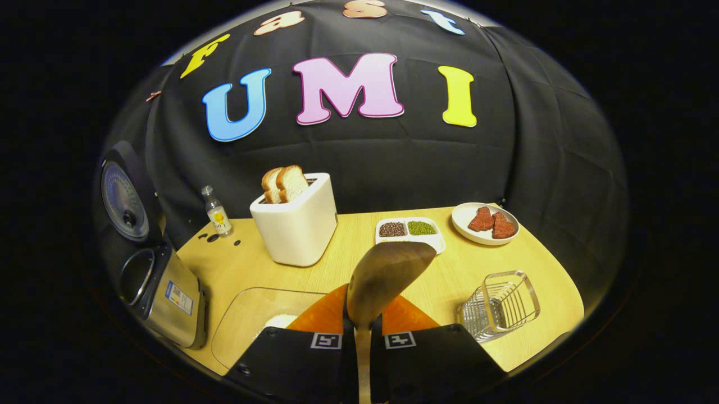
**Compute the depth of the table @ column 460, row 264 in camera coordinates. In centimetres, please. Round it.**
approx. 32 centimeters

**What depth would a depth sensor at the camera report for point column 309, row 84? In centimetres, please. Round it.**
approx. 45 centimeters

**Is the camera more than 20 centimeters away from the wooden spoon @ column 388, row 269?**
no

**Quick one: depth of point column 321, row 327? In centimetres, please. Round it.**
approx. 7 centimeters

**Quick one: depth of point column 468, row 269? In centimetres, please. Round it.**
approx. 30 centimeters

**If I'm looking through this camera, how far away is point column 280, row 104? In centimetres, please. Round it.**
approx. 47 centimeters

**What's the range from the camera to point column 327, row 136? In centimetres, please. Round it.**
approx. 55 centimeters

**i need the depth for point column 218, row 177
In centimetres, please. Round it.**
approx. 54 centimeters

